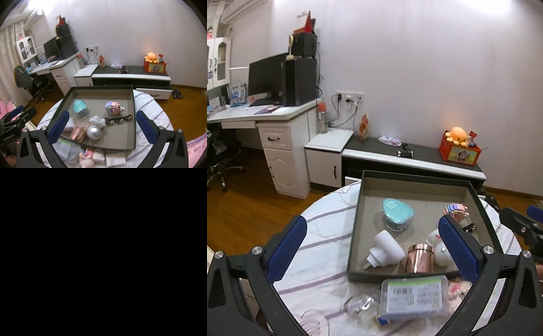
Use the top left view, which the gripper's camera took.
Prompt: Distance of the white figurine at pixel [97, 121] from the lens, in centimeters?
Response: Close to 21.4 cm.

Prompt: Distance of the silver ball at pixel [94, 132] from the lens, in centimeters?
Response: Close to 19.5 cm.

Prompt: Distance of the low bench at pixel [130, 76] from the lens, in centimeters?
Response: Close to 98.4 cm.

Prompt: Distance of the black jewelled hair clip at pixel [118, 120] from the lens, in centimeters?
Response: Close to 24.3 cm.

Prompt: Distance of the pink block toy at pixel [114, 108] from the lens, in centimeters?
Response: Close to 24.5 cm.

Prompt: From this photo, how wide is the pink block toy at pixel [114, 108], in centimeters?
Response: Looks like 6.4 cm.

